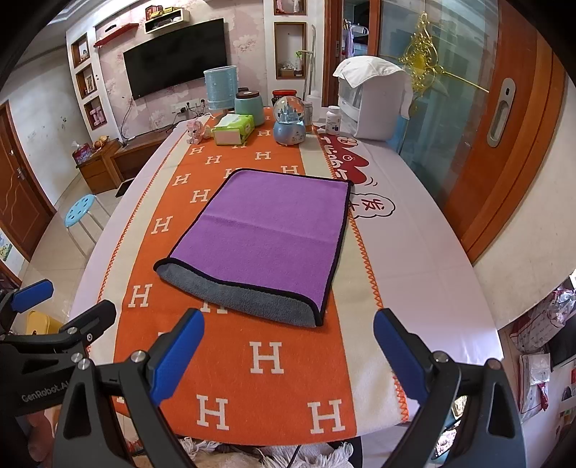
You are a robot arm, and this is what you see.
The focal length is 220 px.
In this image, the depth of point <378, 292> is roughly 32.8 centimetres.
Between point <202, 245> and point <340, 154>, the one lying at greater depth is point <340, 154>.
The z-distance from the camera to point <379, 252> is 37.8 centimetres.
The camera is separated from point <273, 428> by 20.8 centimetres.
